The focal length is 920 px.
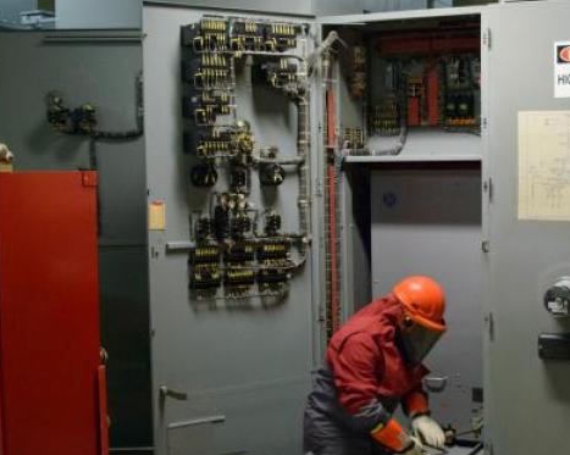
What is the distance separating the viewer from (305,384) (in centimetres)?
425

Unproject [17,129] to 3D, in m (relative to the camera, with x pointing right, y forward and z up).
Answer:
(-1.26, 4.62, 0.46)

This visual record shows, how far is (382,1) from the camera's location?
495 cm

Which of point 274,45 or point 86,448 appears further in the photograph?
point 274,45

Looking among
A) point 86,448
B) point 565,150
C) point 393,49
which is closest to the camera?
point 86,448

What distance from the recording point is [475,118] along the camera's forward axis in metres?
4.30

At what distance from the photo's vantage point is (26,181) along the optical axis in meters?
2.94

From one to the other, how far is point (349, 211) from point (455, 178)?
54 centimetres

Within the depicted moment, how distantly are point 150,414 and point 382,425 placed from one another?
1612mm

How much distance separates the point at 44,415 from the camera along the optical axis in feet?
9.86

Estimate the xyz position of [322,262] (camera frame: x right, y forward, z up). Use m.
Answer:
(0.18, 4.29, -0.16)

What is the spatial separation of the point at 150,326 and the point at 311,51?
4.61ft

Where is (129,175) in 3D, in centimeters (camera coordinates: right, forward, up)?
(-74, 465, 25)

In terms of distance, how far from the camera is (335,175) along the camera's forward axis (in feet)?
14.3

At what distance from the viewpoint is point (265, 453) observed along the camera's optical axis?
164 inches

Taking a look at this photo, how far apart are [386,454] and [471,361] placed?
0.78 metres

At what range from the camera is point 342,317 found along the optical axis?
14.4 feet

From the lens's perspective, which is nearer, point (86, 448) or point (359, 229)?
point (86, 448)

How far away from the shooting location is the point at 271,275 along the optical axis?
4.14 metres

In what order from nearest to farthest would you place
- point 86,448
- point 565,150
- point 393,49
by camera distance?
point 86,448, point 565,150, point 393,49

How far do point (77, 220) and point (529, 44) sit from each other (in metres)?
1.96

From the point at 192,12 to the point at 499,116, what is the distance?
1.37 metres
